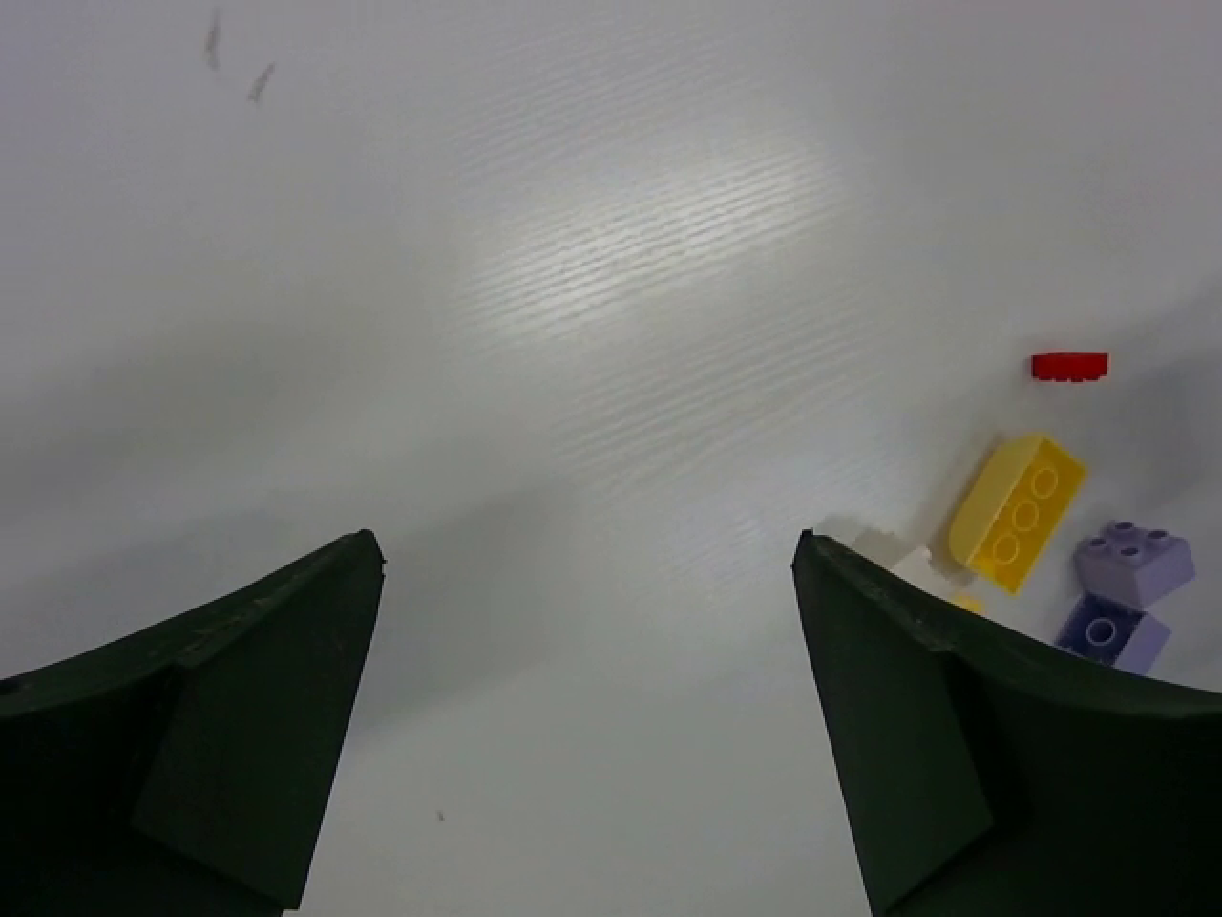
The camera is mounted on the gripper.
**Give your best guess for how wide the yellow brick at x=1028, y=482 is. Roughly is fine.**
About 4 centimeters, judging by the image.

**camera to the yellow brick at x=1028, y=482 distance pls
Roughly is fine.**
The yellow brick at x=1028, y=482 sits about 31 centimeters away.

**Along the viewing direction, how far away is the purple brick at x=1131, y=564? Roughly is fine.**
The camera is 32 centimeters from the purple brick at x=1131, y=564.

